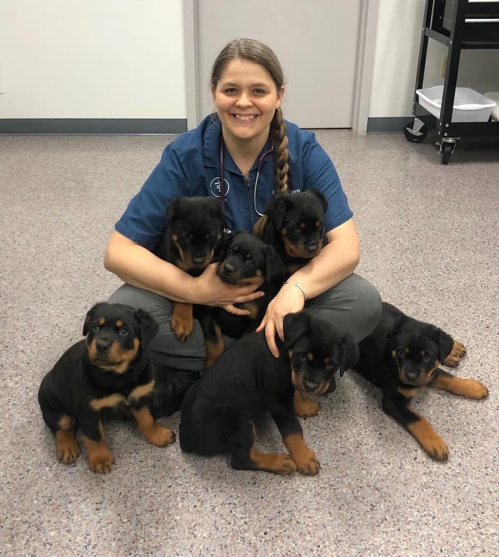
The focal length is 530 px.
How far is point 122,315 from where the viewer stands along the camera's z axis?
1284mm

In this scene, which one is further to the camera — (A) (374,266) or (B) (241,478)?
(A) (374,266)

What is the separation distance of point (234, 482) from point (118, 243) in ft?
2.39

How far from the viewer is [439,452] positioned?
139 centimetres

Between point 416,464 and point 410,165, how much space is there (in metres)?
2.45

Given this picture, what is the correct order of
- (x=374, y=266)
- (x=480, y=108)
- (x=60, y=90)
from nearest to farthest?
(x=374, y=266) → (x=480, y=108) → (x=60, y=90)

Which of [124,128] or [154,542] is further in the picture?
[124,128]

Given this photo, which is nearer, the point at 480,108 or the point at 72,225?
the point at 72,225

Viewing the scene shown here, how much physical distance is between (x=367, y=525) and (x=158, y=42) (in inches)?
135

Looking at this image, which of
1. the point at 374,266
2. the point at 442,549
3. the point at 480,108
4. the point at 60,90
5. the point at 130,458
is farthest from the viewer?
the point at 60,90

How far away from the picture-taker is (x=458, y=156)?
3.55m

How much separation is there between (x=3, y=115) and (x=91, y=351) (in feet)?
11.1

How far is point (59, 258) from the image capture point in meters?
2.39

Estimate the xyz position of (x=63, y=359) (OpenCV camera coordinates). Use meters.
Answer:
(-0.49, 0.21, 1.40)

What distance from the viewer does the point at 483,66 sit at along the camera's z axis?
12.3 ft

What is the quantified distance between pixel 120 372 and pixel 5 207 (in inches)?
77.9

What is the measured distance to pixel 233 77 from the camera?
1.45 metres

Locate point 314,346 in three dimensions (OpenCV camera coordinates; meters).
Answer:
(0.15, 0.16, 1.24)

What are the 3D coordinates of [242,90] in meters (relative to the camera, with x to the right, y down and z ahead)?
(-0.02, -0.52, 1.47)

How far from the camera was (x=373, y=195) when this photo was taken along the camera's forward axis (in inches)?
118

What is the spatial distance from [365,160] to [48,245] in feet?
6.75

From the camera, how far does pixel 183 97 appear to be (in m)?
3.88

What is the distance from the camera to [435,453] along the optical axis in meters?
1.39
